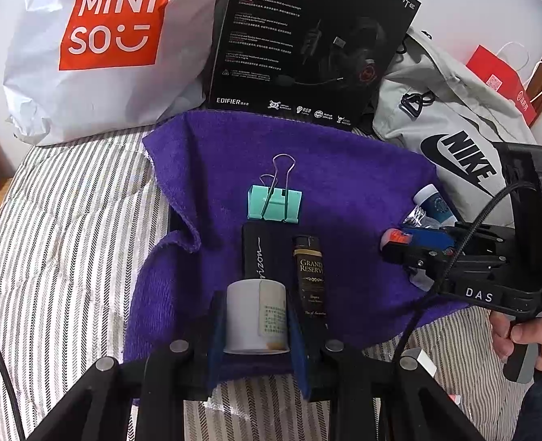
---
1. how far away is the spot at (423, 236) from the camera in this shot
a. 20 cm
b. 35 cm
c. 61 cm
a
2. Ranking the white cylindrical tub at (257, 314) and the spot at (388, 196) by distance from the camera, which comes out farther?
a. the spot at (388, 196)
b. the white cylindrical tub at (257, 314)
a
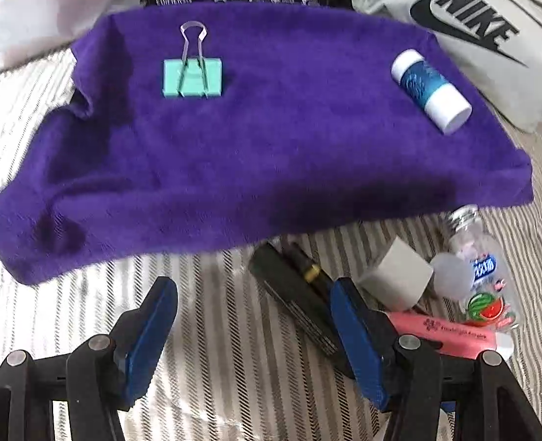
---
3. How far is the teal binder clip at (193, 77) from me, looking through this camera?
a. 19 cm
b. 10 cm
a
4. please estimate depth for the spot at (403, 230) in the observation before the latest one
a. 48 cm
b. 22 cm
b
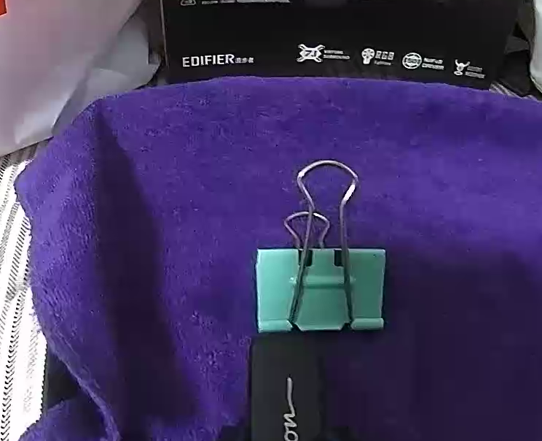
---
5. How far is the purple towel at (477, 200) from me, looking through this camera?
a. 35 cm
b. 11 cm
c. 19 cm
c
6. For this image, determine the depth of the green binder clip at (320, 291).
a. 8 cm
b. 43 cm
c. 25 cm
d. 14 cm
d
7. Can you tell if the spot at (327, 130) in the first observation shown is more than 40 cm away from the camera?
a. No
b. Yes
a
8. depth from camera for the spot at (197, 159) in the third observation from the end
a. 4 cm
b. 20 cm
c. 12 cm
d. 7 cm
b
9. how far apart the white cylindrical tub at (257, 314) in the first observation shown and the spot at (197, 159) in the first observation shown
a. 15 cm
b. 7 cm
a
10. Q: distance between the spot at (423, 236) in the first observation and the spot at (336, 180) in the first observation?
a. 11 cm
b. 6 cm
a
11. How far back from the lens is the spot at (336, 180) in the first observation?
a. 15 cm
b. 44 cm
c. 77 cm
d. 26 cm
d
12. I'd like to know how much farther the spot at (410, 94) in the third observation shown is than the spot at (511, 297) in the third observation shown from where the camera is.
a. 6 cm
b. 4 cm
b
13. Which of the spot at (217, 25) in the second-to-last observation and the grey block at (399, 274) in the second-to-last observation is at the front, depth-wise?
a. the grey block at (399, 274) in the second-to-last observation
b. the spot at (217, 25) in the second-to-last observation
a
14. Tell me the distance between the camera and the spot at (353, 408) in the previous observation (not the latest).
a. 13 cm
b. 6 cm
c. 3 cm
a
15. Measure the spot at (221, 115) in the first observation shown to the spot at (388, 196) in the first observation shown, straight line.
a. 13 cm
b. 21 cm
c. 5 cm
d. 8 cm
b
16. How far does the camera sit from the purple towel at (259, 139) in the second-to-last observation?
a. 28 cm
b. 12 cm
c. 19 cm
c
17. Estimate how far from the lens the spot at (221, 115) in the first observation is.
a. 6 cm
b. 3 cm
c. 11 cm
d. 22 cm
d
